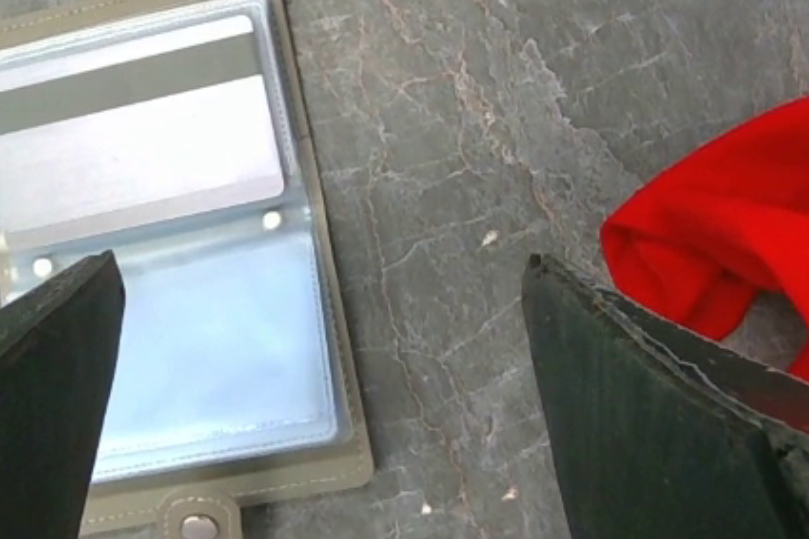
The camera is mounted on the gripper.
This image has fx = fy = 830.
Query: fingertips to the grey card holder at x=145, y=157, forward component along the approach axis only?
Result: 7.5 centimetres more.
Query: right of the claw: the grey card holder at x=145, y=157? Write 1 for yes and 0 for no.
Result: 0
